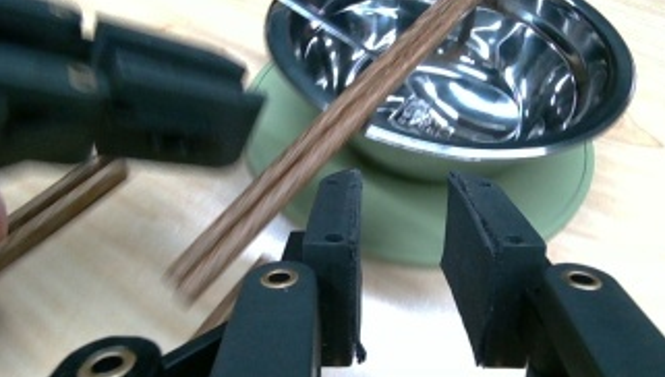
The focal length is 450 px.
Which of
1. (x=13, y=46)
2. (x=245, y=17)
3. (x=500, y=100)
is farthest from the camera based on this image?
(x=245, y=17)

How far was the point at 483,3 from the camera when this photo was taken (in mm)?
208

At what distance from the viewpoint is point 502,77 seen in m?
0.204

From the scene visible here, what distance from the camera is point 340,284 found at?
72 mm

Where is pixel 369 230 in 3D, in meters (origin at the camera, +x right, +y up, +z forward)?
(0.014, -0.016, 0.167)

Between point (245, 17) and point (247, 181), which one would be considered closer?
point (247, 181)

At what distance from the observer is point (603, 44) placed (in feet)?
0.549

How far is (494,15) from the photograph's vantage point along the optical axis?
0.676 ft

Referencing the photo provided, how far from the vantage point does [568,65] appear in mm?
182

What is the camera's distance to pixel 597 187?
0.187 meters

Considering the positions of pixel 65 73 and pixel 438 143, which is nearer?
pixel 65 73

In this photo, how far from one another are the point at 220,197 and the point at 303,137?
74 millimetres

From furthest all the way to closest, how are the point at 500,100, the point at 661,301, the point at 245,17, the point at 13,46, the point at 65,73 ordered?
the point at 245,17
the point at 500,100
the point at 661,301
the point at 13,46
the point at 65,73

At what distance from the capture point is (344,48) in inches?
7.55

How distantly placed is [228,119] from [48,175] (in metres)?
0.112

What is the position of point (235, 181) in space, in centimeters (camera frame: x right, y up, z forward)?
(-3.9, 0.3, 18.8)

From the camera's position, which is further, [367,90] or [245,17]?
[245,17]

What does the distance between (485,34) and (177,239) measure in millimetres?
163

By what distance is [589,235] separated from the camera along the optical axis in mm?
170

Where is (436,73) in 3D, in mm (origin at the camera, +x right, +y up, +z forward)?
(49, 54, 209)

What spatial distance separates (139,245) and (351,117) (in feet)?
0.309

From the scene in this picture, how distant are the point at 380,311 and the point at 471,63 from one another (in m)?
0.127

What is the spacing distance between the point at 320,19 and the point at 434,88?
60mm
